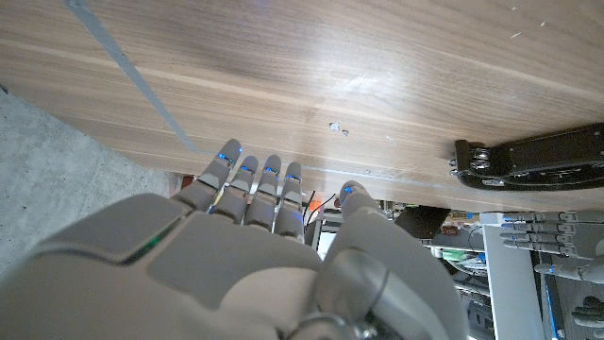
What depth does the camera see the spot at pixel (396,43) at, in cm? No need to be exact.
It's about 18 cm away.
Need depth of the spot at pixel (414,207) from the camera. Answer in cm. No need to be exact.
The spot at pixel (414,207) sits about 108 cm away.
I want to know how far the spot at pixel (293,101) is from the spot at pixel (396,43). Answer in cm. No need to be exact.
approx 13 cm
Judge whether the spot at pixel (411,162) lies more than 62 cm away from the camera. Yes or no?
no
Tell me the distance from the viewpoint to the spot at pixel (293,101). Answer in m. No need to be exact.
It's 0.27 m away.
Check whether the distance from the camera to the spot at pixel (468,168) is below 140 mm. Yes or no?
no
